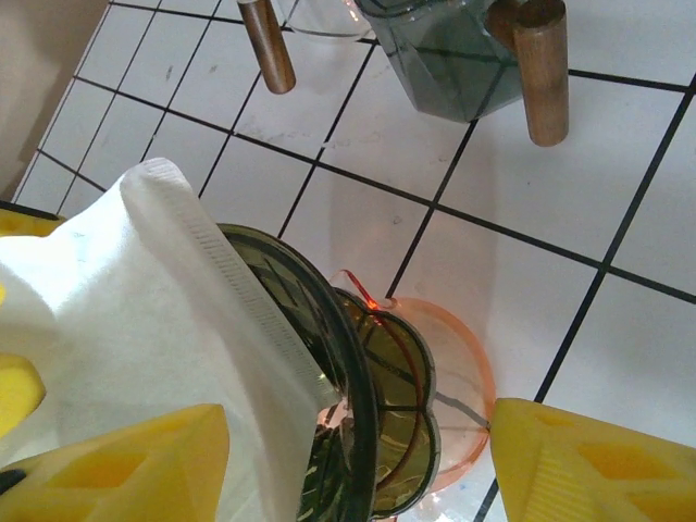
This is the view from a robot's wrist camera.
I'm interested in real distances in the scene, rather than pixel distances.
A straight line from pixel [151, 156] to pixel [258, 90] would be 5.2in long.
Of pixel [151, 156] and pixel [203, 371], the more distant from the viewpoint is pixel [151, 156].
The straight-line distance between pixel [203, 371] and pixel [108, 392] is 1.1in.
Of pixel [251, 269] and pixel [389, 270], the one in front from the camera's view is pixel [251, 269].
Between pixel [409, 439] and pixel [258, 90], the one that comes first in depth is pixel [409, 439].
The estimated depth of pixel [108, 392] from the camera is 4.3in.
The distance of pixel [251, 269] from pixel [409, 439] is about 3.5in.
